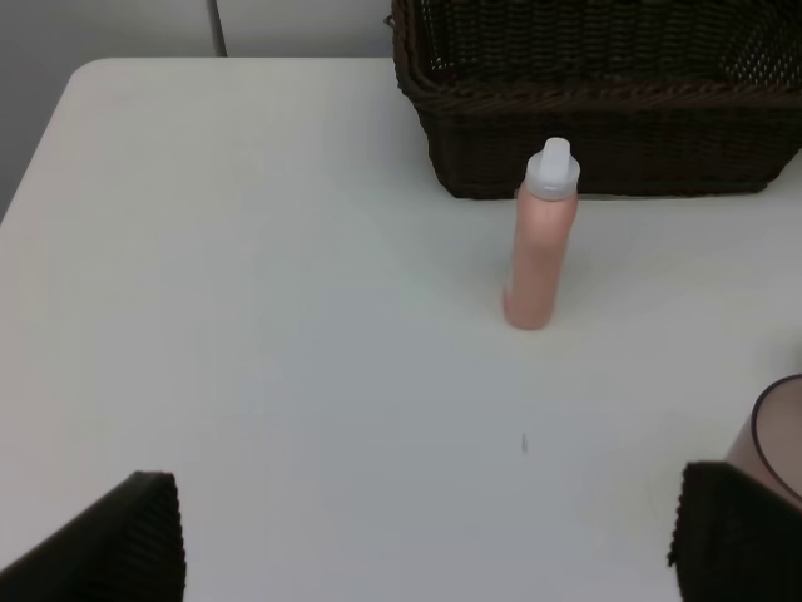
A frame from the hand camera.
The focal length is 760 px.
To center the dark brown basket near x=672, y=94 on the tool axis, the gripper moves 6 in to the right and 0 in up.
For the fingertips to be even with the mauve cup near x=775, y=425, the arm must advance 7 in.
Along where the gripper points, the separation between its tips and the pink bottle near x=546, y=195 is 11 in.
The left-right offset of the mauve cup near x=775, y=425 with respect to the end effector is 6 in to the right.
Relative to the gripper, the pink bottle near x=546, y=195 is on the right.
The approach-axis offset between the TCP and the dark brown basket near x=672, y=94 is 14 in.
